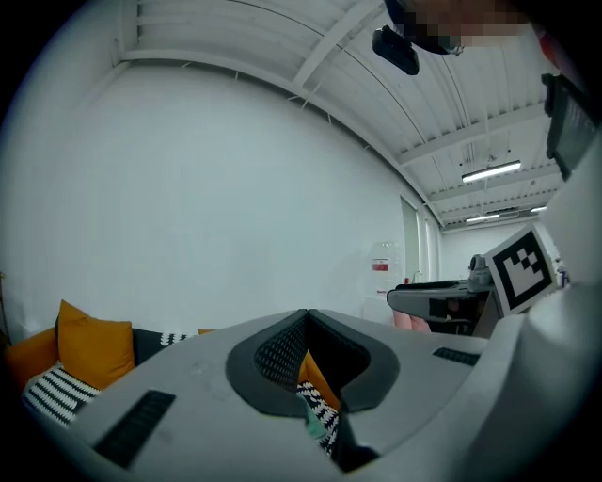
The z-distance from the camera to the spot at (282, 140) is 95 cm.
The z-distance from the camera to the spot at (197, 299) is 58 cm.
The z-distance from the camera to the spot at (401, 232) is 181 cm.
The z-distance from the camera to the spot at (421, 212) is 282 cm.
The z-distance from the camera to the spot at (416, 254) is 253 cm.
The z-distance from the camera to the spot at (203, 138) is 65 cm.
